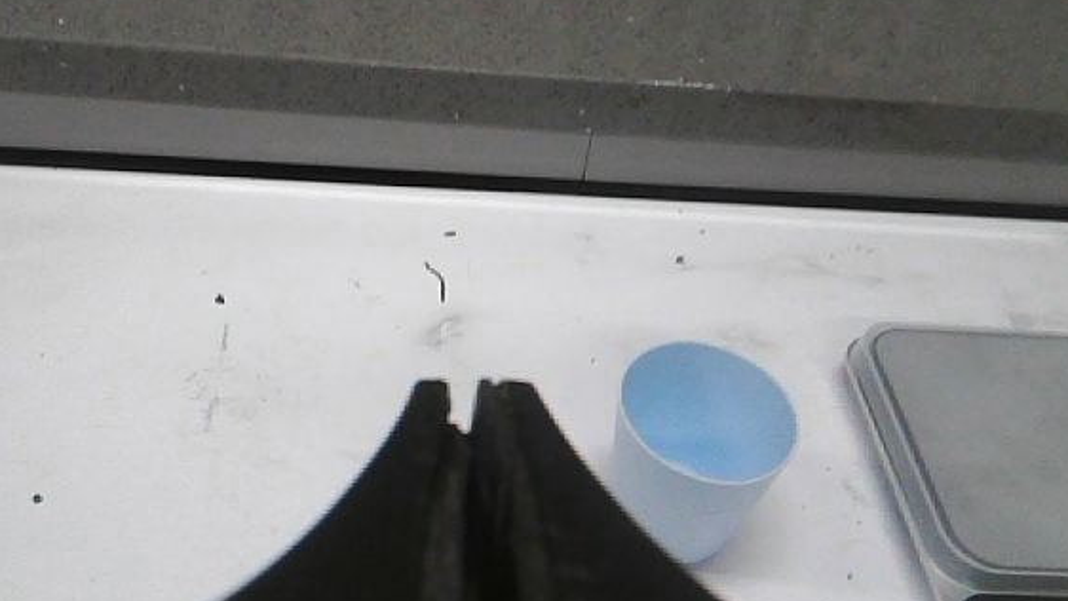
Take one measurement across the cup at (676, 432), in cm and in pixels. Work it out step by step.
Physical span: about 7.6 cm
Endpoints: (622, 392), (761, 495)
Apparent span = sqrt((761 - 622)^2 + (495 - 392)^2) = 173 px
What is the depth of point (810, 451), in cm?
49.0
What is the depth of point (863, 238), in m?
0.626
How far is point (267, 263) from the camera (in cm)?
56.2
